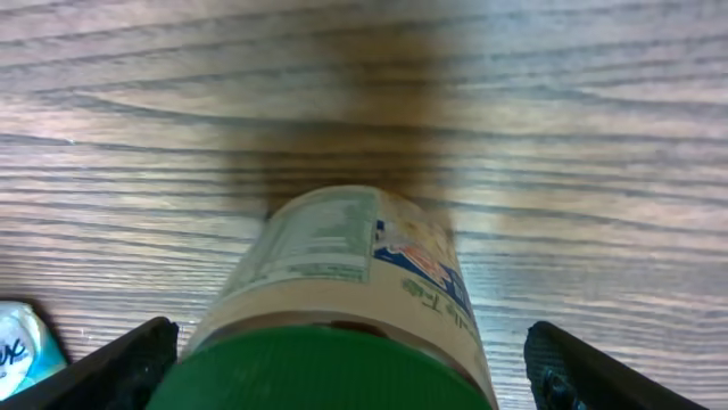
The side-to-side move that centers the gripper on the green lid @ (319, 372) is 0.5 cm to the left.
